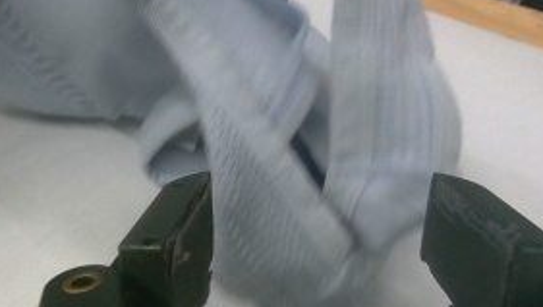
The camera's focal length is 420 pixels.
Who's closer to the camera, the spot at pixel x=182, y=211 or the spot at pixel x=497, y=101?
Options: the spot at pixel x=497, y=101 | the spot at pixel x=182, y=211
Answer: the spot at pixel x=182, y=211
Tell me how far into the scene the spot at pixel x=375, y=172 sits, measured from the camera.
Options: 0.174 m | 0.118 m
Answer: 0.118 m
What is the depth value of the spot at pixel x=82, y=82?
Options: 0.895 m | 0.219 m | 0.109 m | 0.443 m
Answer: 0.219 m
